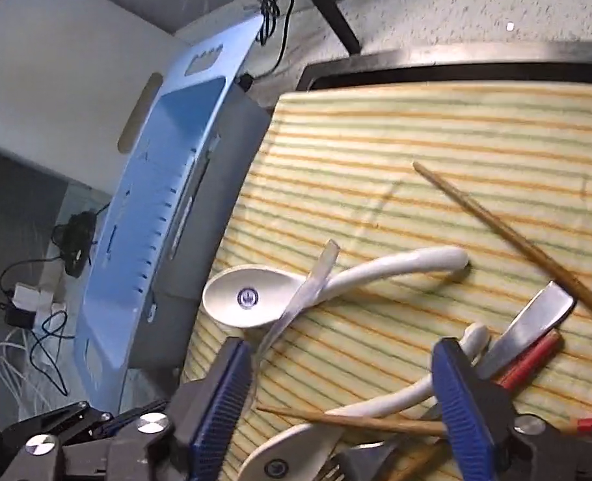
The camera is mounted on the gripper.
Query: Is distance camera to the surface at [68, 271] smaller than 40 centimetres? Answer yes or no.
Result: No
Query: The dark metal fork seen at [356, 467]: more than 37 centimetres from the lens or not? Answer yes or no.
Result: No
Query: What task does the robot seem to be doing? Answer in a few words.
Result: Picking up or sorting utensils
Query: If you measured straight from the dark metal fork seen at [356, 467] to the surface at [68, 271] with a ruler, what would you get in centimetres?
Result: 70.1
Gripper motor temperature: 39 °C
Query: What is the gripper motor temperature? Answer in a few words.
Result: 39 °C
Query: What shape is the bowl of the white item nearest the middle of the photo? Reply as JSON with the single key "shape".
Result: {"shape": "oval"}
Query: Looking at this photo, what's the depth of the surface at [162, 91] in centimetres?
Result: 42.1
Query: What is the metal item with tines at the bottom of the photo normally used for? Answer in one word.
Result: Eating
